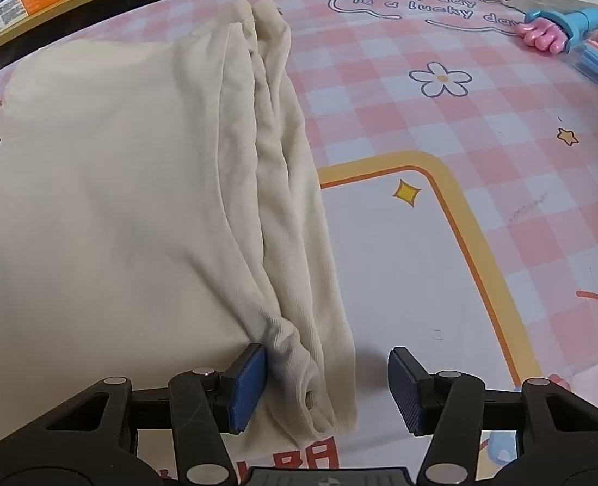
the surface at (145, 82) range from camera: 0.228m
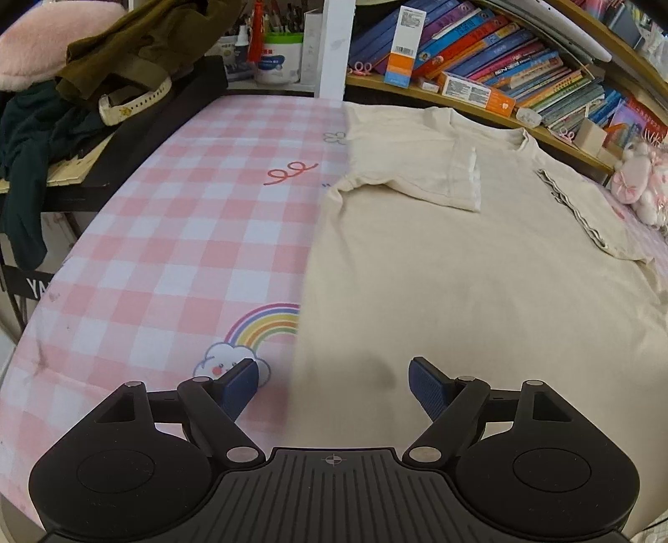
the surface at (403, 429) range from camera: 0.145m
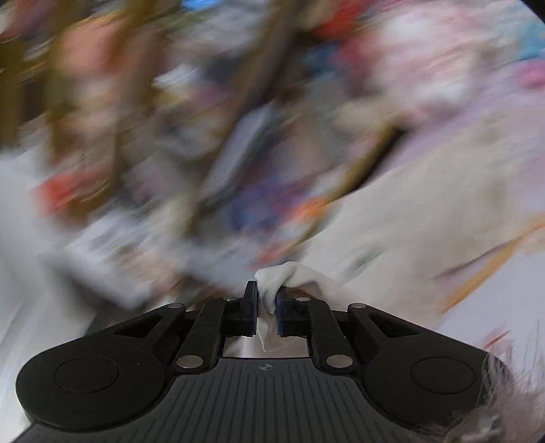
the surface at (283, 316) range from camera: 0.092m
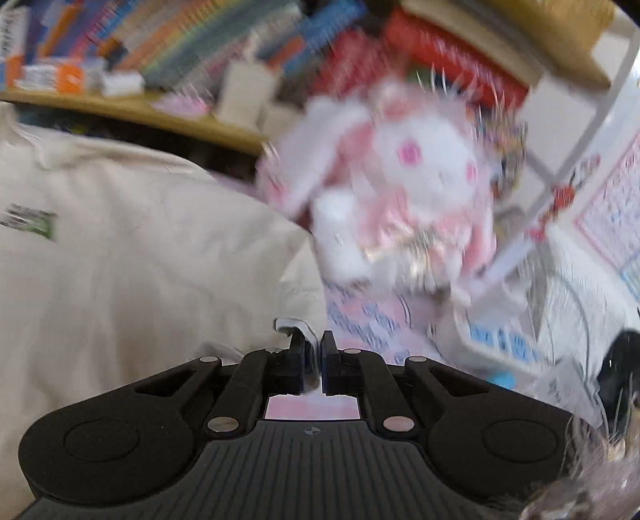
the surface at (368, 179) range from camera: 0.209m
